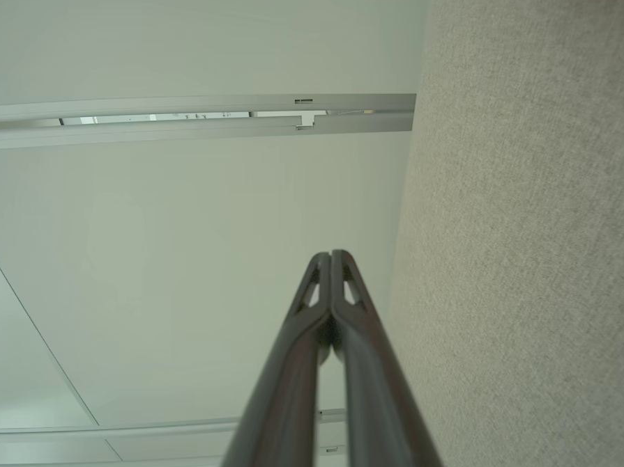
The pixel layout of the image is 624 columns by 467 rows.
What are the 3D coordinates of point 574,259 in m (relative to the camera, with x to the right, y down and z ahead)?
(0.121, 0.012, 0.153)

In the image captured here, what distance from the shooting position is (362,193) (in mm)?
764

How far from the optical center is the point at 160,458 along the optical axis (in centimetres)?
131.1

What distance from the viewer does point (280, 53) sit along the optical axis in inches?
24.39

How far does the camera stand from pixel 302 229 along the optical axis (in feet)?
2.638

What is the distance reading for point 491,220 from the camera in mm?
217

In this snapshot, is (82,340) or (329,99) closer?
(329,99)

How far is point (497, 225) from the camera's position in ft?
0.691

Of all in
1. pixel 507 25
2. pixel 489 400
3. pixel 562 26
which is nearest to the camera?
pixel 562 26

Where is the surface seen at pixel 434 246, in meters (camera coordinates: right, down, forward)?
(0.113, 0.013, 0.311)

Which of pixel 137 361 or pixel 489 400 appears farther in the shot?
pixel 137 361

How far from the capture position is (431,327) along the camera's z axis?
0.329m

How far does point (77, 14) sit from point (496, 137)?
2.300 ft

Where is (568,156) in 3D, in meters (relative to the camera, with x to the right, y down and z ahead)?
(0.118, -0.035, 0.153)

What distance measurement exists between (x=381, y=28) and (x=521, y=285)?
0.569 metres

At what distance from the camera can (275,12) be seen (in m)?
0.585

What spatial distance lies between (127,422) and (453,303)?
4.284 ft

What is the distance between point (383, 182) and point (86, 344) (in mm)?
922

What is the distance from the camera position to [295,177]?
737mm

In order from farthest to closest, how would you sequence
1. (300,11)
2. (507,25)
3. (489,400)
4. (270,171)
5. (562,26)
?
(270,171)
(300,11)
(489,400)
(507,25)
(562,26)

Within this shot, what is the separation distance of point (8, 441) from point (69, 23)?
1.456 m

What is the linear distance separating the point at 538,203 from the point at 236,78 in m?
0.596
